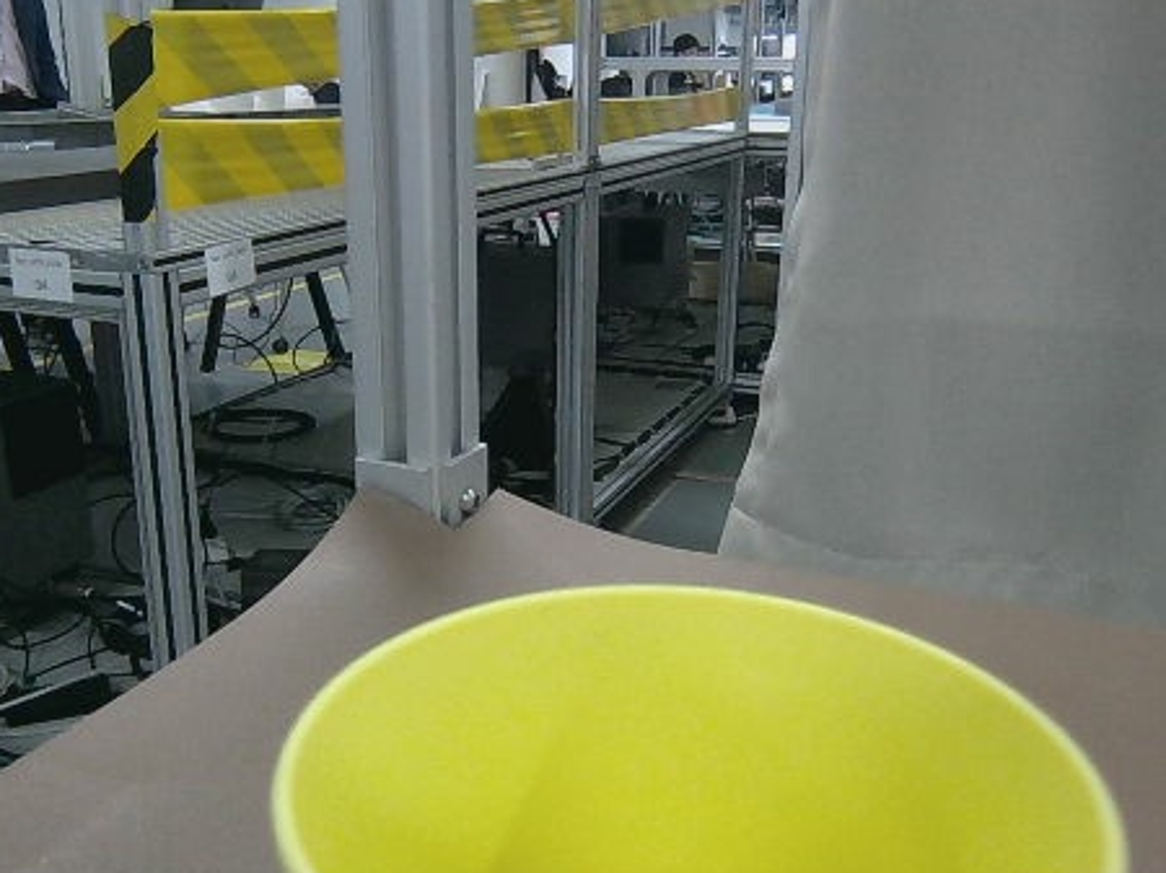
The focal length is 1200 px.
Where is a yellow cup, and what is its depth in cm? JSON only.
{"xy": [480, 770], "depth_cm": 15.9}
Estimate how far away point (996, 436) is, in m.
0.910
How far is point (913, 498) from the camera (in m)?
0.940
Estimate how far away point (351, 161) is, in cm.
35.7
